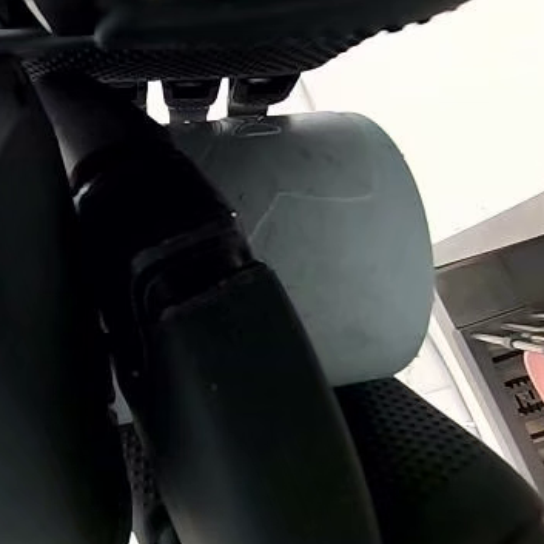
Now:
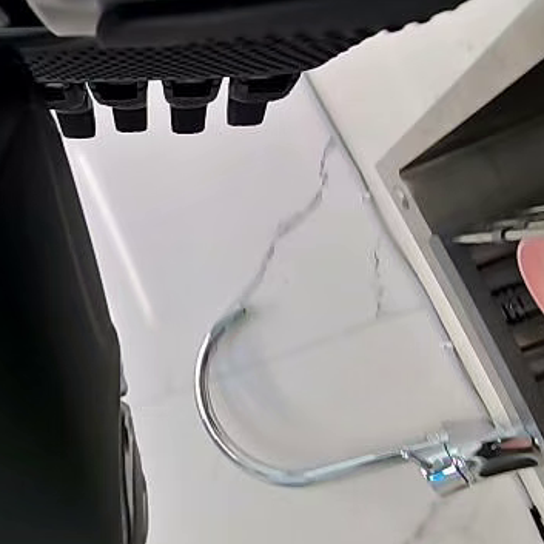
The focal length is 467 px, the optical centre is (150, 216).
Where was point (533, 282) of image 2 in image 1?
[539, 382]
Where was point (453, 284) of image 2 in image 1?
[473, 375]
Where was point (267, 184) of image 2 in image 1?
hidden
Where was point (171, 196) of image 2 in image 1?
hidden
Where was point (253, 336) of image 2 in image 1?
hidden
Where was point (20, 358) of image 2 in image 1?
on the gripper
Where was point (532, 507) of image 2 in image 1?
out of view
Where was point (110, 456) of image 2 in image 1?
on the gripper
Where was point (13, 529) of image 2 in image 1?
on the gripper
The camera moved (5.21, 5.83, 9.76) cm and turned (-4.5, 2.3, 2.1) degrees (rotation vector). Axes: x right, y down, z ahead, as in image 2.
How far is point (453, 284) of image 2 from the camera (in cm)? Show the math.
In image 1: (473, 375)
Lens distortion: small
With the camera's turn undone = (473, 375) rotated by (4.5, -2.3, -2.1) degrees = (444, 321)
Disparity in y = 321 − 284 = 37 px
Pixels from centre = 321 − 216 = 105 px
Depth = (focal length × move down − pixels from centre × move ahead) ÷ disparity = (467 × 5.83 − 105 × 9.76) ÷ 37 = (2722.61 − 1024.8) ÷ 37 = 1697.81 ÷ 37 = 45.9 cm
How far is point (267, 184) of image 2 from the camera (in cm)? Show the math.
In image 1: hidden, so can't triangulate
Depth by eye ≈ 65.1 cm
